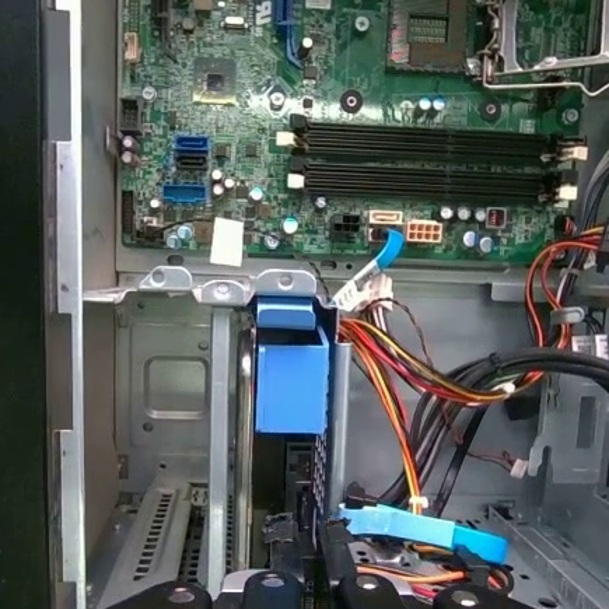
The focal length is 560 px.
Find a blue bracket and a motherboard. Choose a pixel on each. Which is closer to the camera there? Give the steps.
Blue bracket: at (371, 521), depth ≈ 20.0 cm
Motherboard: at (325, 125), depth ≈ 28.9 cm
Comparison: 20.0 < 28.9
Closer to the camera: blue bracket
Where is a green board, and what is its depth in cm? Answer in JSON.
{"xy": [234, 112], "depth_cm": 29.2}
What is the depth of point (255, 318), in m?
0.164
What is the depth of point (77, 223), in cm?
14.7
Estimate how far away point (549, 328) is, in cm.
31.1
